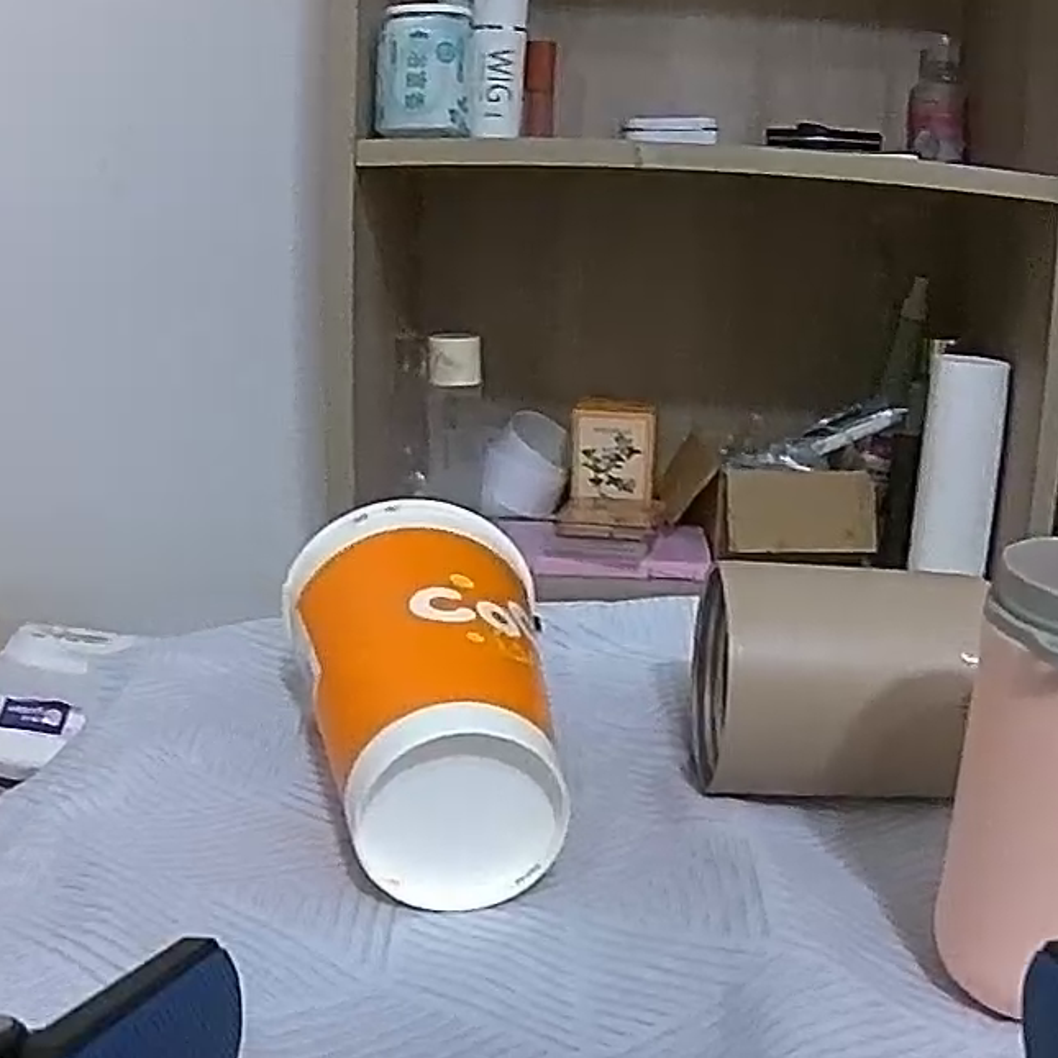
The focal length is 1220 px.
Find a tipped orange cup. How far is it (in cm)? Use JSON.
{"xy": [442, 704], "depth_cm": 32.3}
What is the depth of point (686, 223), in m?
1.00
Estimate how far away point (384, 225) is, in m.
0.83
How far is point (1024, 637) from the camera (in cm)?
26.1
